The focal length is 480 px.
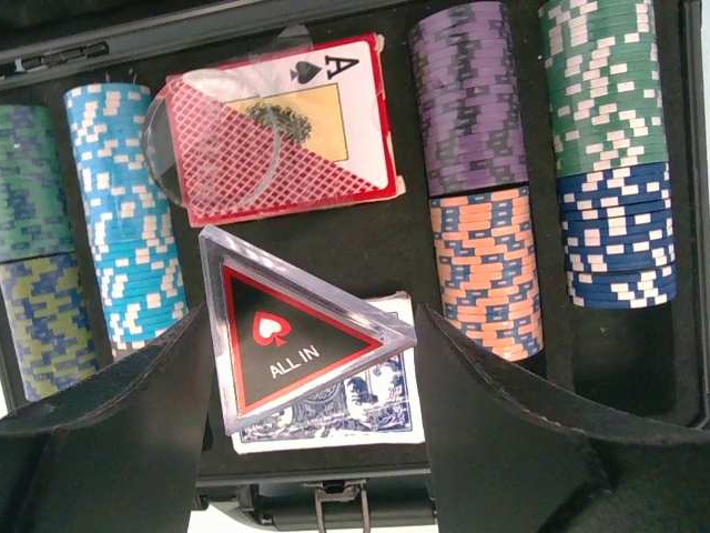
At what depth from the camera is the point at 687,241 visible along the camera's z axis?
20.1cm

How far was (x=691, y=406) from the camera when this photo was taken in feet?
0.683

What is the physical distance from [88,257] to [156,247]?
42mm

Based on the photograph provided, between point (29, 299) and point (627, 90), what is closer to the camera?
point (627, 90)

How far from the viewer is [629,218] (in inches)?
7.23

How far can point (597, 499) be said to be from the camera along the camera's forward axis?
5.9 cm

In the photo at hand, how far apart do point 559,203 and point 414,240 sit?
6.0 cm

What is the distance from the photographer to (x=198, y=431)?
121mm

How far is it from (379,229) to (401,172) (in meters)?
0.025

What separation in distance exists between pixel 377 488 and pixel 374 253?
0.135 m

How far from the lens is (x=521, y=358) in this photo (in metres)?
0.194

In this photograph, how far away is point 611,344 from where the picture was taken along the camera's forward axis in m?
0.212

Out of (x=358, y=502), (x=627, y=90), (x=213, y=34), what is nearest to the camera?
(x=627, y=90)

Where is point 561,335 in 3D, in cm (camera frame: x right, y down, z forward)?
(8.6, 2.9, 20.7)

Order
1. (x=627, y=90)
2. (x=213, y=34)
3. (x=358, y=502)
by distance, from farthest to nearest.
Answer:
(x=358, y=502), (x=213, y=34), (x=627, y=90)

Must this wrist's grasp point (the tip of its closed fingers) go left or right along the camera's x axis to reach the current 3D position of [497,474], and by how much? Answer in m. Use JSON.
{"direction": "right", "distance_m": 0.037}

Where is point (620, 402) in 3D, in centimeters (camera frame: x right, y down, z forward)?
(11.5, 5.9, 21.4)

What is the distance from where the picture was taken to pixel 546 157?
19.8 centimetres

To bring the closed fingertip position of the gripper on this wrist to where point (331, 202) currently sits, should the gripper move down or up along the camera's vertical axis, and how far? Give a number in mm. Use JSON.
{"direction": "up", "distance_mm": 43}

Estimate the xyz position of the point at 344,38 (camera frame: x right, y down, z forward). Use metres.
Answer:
(-0.005, -0.095, 0.198)

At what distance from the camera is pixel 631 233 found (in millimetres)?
184

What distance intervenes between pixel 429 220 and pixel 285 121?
7.3 centimetres

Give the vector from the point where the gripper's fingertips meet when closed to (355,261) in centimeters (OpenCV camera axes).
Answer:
(1.3, -1.9, 6.0)

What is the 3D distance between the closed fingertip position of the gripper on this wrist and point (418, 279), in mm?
73

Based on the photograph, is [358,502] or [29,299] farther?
[358,502]

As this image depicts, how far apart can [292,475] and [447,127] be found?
6.63 inches

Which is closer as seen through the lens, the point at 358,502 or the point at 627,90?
the point at 627,90
